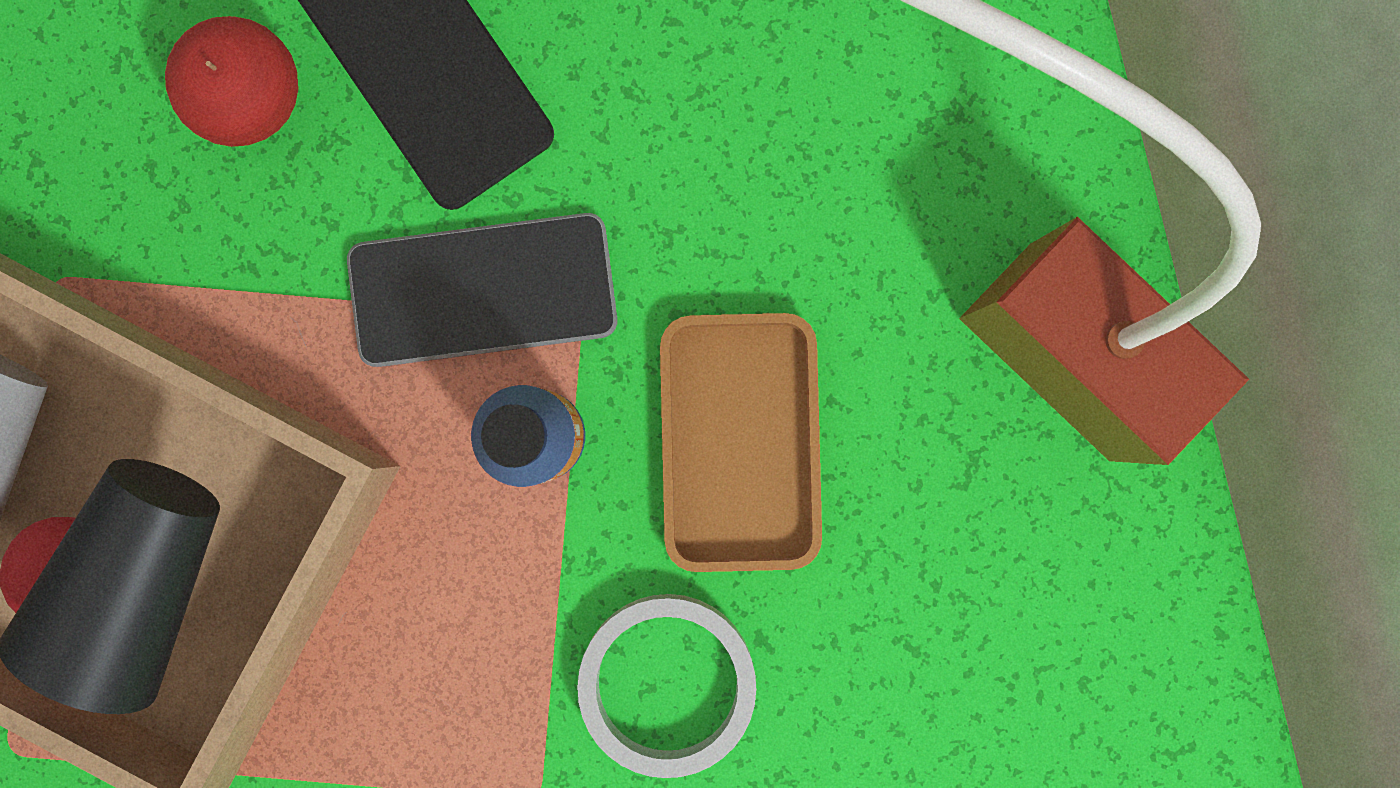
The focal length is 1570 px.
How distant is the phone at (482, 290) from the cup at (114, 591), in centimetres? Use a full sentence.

A straight line from the cup at (114, 591) to the phone at (482, 290) would be 24.8 centimeters long.

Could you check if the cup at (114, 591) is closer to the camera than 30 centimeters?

no

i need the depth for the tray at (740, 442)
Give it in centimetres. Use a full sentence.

Looking through the camera, the tray at (740, 442) is about 86.2 centimeters away.

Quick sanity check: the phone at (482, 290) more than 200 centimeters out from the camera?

no

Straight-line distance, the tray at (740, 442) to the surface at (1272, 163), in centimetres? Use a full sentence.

The segment joining the tray at (740, 442) and the surface at (1272, 163) has a length of 32.6 centimeters.

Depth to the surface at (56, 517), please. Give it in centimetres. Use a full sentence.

In this image, the depth of the surface at (56, 517) is roughly 82.4 centimeters.

